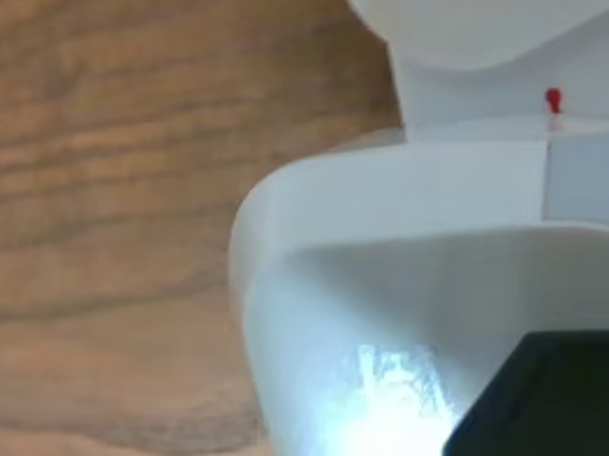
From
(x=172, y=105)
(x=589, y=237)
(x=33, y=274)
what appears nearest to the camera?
(x=589, y=237)

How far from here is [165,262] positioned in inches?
6.37

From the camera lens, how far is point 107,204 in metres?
0.165

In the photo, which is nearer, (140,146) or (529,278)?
(529,278)

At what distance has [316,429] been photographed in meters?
0.079

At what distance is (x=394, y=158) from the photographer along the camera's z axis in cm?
7.4

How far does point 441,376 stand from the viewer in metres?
0.069

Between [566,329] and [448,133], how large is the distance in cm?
4.0

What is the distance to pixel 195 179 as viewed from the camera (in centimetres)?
15.2

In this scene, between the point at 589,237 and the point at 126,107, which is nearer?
the point at 589,237

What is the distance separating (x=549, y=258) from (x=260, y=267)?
0.099ft

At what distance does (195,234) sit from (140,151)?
0.020 m

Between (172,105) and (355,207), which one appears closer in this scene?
(355,207)

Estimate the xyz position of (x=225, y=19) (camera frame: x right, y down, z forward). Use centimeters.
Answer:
(-1.4, -3.7, 13.8)

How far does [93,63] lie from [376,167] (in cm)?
9.8

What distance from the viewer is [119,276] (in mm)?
169

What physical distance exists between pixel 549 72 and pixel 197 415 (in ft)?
0.379

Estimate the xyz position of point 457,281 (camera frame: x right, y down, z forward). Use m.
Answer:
(0.014, 0.005, 0.066)

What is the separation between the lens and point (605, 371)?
0.054 metres

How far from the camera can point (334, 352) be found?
7.4 centimetres

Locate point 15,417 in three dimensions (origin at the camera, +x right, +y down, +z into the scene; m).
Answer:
(-0.073, 0.049, 0.201)

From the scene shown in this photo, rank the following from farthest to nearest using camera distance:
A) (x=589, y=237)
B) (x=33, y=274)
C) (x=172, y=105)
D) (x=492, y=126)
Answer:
1. (x=33, y=274)
2. (x=172, y=105)
3. (x=492, y=126)
4. (x=589, y=237)
